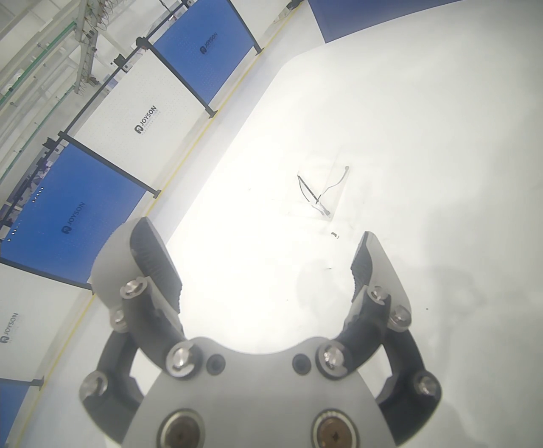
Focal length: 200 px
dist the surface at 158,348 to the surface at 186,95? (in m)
Best guess: 3.431 m.
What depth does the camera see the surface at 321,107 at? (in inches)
About 15.7 in.
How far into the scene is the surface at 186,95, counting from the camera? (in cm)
The camera is 277.0 cm from the surface at 186,95.
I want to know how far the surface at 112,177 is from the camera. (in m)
Maybe 2.412 m.
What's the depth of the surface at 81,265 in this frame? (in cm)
243.3 cm.
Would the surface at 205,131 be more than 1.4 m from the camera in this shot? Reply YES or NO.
YES
